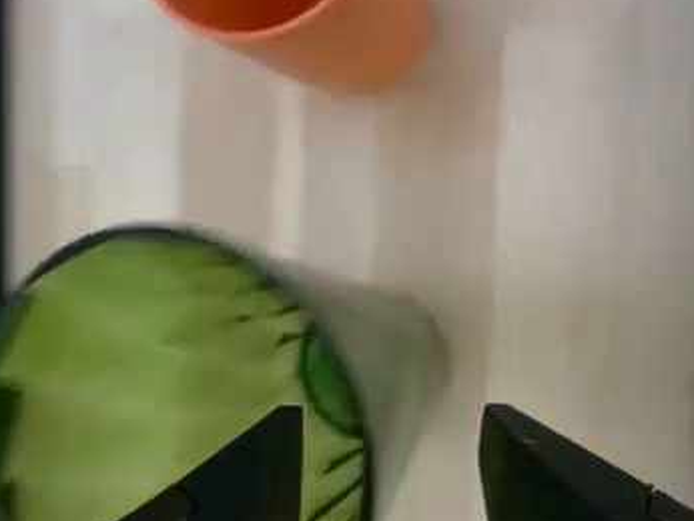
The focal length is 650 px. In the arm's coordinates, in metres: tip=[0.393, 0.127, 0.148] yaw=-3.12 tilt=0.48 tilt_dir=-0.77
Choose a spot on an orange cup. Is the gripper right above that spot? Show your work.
Orange cup: at (319, 13)
Spot straight below the gripper: (497, 365)
Gap right in the picture: about -0.033 m
Gap up in the picture: about 0.098 m
Picture right, in the arm's axes = (cos(yaw), sin(yaw)) = (cos(-3.12), sin(-3.12)) = (-1.000, -0.022)
Picture up, in the arm's axes = (-sin(yaw), cos(yaw)) = (0.022, -1.000)
Move = gap right * picture right + gap up * picture up = -0.033 * (-1.000, -0.022) + 0.098 * (0.022, -1.000) = (0.035, -0.097) m
Target = tip + move = (0.393, 0.127) + (0.035, -0.097) = (0.428, 0.030) m
Length of the move = sqrt(0.035^2 + (-0.097)^2) = 0.103 m
Lined up (within 0.02 m)? 0.103 >= 0.02, so no
